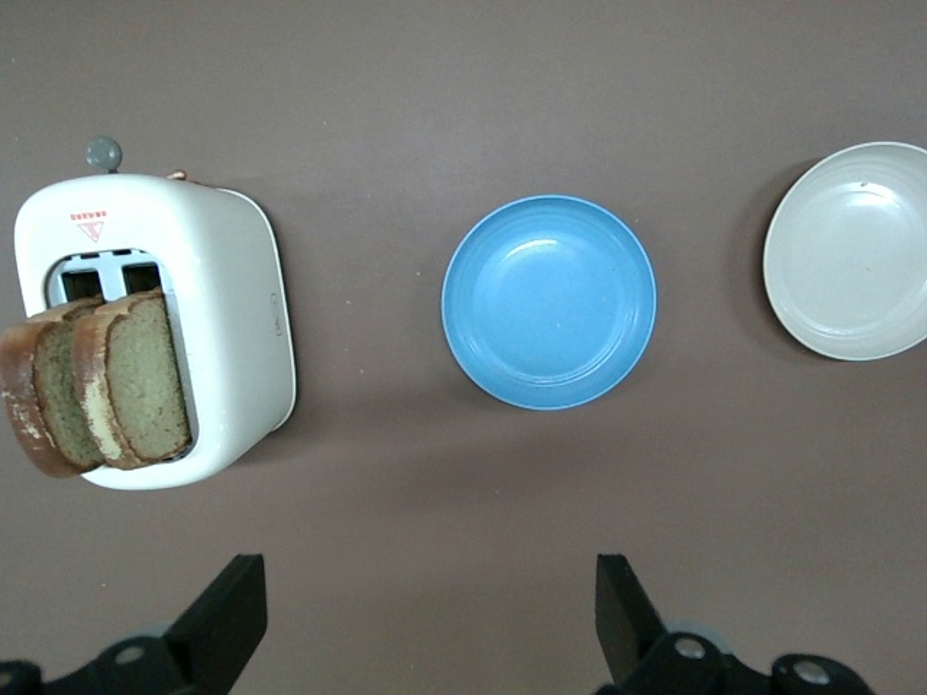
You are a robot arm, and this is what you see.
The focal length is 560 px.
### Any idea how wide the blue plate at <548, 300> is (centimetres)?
19.8

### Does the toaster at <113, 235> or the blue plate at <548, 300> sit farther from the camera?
blue plate

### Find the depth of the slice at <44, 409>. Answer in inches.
12.6

